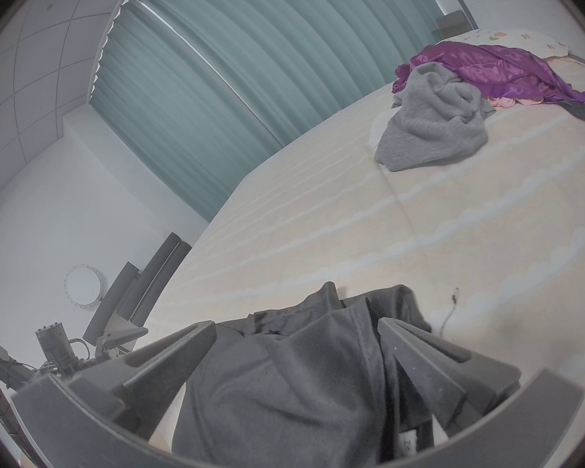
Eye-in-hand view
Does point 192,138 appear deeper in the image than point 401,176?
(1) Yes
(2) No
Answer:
1
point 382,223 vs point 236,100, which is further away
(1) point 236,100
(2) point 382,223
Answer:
1
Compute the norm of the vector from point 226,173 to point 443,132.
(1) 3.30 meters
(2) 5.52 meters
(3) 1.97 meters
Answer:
3
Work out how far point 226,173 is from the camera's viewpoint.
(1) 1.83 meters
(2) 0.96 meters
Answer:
1
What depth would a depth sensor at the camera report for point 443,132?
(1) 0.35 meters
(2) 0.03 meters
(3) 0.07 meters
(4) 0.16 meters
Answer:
4
